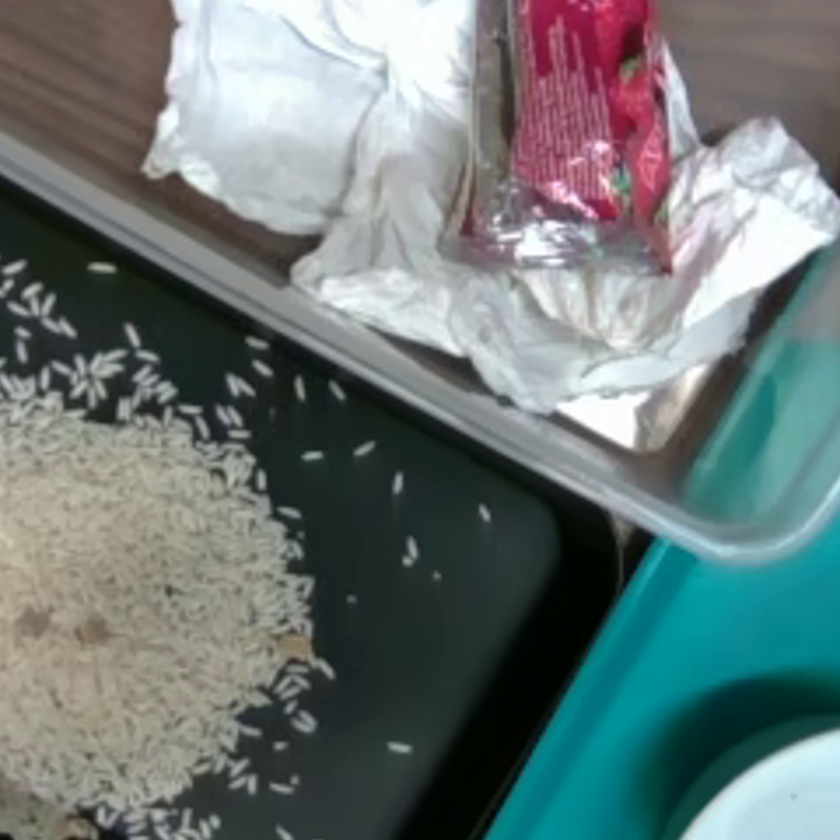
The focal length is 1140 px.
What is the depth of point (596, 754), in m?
0.328
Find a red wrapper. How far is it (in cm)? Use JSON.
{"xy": [561, 194], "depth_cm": 25.9}
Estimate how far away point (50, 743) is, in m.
0.334
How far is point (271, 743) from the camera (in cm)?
33.2
